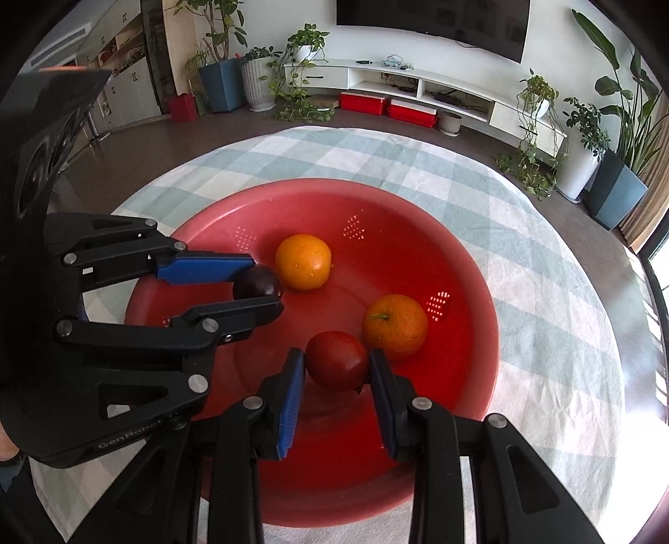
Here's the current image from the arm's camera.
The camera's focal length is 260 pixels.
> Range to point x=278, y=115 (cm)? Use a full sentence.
The distance between the lens and point x=278, y=115 is 157.5 centimetres.
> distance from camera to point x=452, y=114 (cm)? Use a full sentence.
In this image, the depth of point x=452, y=114 is roughly 138.6 centimetres.
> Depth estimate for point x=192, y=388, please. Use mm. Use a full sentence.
Point x=192, y=388 sits 71 millimetres from the camera.
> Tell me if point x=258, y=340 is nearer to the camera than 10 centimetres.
No
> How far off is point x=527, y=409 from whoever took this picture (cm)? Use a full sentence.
Point x=527, y=409 has a depth from the camera of 13.0 centimetres.
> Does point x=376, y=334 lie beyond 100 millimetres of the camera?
Yes
